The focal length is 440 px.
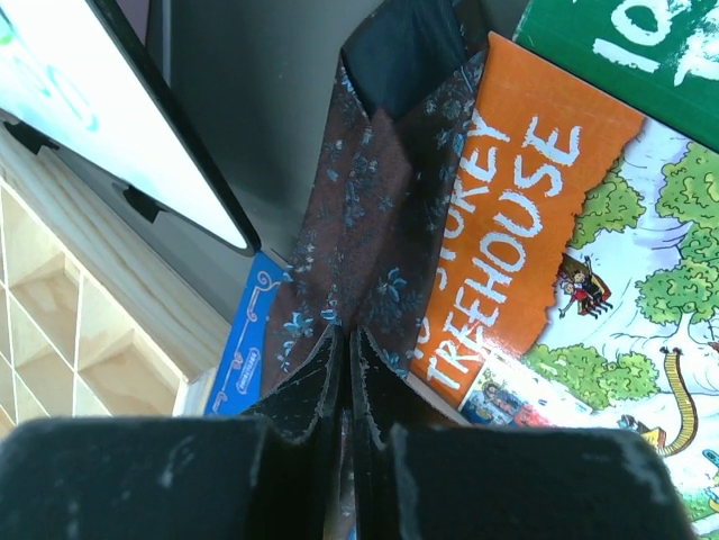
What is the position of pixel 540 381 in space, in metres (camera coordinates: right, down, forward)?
(0.065, 0.039, 0.156)

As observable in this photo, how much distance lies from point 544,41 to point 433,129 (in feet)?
0.14

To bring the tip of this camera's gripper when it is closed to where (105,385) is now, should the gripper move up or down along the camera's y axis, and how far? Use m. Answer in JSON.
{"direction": "down", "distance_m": 0.068}

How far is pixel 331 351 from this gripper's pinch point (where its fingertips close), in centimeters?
3.4

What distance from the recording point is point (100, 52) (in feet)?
0.43

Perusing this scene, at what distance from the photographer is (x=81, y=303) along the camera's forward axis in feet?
0.98

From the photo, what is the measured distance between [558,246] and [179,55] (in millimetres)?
224

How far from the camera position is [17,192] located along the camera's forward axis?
306 mm

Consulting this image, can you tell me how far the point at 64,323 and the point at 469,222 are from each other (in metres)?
0.36

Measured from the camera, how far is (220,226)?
20.3cm

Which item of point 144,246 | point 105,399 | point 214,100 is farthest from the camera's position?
point 105,399

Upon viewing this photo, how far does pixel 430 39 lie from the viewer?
0.479 feet

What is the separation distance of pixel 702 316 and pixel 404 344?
0.10 metres

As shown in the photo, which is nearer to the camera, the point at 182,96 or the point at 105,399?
the point at 182,96

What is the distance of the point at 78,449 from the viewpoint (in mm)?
32

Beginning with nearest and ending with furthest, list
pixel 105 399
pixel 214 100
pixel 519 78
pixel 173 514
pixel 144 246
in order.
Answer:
pixel 173 514
pixel 519 78
pixel 214 100
pixel 144 246
pixel 105 399

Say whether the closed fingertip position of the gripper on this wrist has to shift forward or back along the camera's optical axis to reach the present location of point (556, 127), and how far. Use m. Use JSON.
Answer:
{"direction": "back", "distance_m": 0.021}

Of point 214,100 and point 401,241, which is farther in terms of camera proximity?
point 214,100

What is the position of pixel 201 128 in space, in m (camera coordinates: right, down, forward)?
(-0.090, -0.083, 0.251)

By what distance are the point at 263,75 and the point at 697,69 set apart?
17.4 cm

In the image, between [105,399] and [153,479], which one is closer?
[153,479]

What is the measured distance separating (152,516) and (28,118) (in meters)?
0.36

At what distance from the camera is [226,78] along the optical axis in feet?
0.75

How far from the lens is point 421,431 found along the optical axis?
0.03m

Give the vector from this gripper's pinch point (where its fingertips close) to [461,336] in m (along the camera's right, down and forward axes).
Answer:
(0.043, 0.004, 0.021)

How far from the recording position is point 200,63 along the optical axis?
23.5cm

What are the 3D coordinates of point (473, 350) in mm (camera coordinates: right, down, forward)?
(44, 29, 168)
